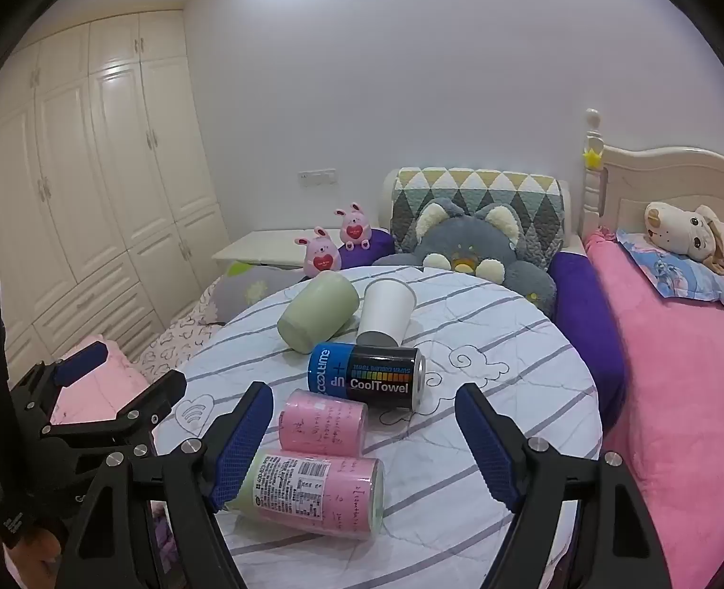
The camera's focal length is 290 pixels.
distance camera to the white cup: 34.3 cm
viewer distance to the spot at pixel 371,187: 133.2 cm
gray cat pillow position in the image: 468,252
measured depth of the green cup at pixel 317,319: 36.5 cm
